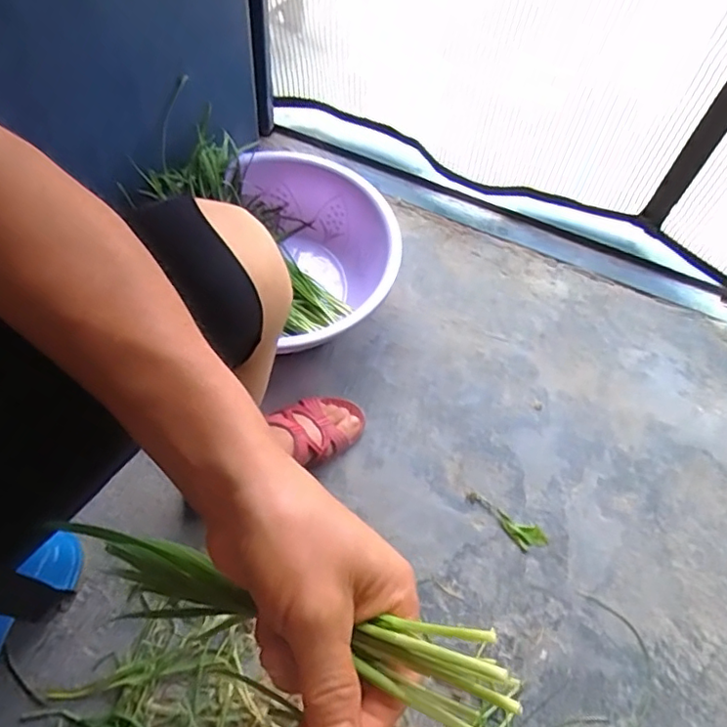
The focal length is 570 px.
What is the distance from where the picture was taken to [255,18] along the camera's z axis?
0.883m

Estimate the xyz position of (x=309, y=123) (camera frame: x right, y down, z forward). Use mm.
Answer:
(-109, -482, 1140)

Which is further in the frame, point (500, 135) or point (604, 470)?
point (500, 135)

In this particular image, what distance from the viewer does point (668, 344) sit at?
0.877m

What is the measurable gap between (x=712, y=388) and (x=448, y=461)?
0.417 m

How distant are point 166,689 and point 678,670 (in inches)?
21.97

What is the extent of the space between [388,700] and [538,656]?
488 millimetres

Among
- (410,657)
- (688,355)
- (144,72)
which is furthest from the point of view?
(688,355)

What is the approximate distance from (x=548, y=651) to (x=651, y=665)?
117mm

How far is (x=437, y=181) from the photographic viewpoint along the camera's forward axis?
1033 mm

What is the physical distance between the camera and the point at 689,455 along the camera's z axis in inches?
30.29

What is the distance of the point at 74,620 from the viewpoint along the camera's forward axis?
2.010 ft

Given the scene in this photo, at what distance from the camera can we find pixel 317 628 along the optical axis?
0.697ft

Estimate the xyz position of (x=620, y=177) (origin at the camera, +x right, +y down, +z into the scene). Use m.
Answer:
(0.550, -0.398, 1.213)

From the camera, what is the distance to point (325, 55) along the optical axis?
1.389m

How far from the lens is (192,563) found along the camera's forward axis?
29.7 centimetres

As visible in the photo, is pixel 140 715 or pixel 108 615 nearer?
pixel 140 715

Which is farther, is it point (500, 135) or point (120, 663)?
point (500, 135)

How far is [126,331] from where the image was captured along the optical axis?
0.254 metres

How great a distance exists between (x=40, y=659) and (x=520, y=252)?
86.9cm

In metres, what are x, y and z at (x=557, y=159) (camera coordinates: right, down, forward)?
(0.422, -0.443, 1.234)

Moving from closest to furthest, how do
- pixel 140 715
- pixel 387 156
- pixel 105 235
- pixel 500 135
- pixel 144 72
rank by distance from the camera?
pixel 105 235 → pixel 140 715 → pixel 144 72 → pixel 387 156 → pixel 500 135

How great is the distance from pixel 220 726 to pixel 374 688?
1.439 ft
